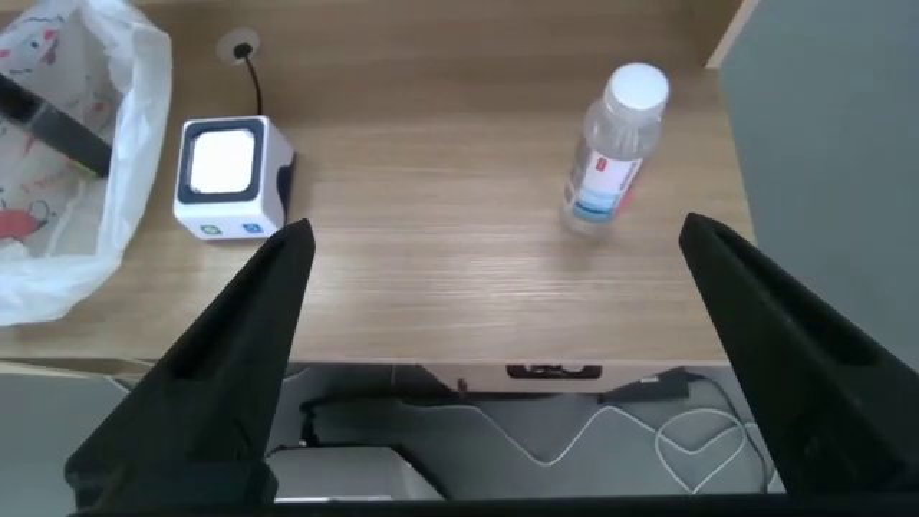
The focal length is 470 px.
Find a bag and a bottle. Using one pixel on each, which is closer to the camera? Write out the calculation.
Bag: at (84, 50), depth ≈ 53.0 cm
Bottle: at (621, 137), depth ≈ 32.3 cm
Compare the depths: 32.3 < 53.0
Answer: bottle
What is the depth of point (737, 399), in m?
1.101
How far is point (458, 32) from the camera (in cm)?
59.4
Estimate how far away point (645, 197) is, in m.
0.493
